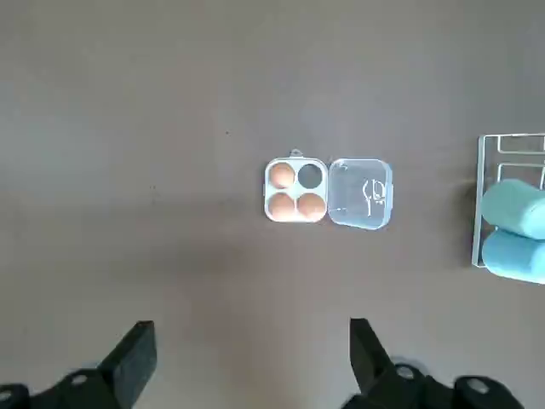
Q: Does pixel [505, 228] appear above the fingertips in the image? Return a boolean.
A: True.
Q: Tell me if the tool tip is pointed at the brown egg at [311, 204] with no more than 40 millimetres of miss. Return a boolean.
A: False
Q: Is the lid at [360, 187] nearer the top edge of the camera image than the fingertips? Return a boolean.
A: True.
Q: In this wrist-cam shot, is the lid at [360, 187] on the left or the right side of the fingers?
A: Right, as far as I can tell.
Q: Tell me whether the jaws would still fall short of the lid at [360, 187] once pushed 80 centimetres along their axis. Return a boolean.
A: False
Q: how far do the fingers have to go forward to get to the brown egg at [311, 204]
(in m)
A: The brown egg at [311, 204]: 0.374 metres.
